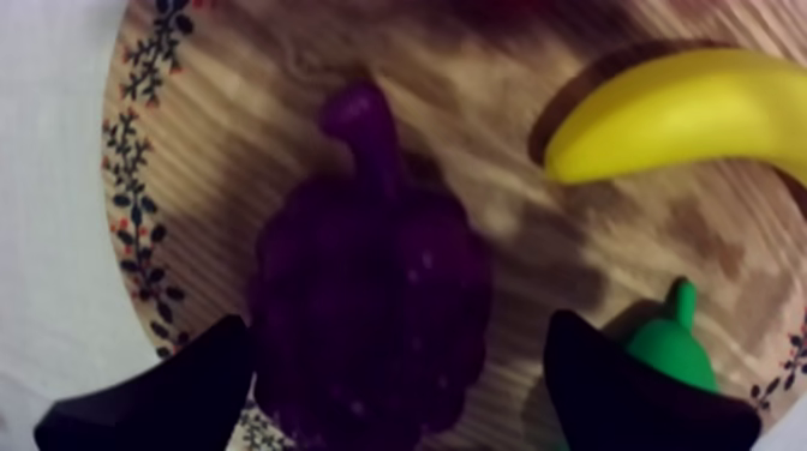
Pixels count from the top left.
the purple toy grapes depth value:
3.9 inches
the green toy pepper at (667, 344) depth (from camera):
5.2 inches
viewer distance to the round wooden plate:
5.2 inches
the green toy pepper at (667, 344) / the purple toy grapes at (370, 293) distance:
3.9 inches
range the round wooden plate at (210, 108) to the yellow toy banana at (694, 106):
5.4 inches
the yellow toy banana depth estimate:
3.8 inches
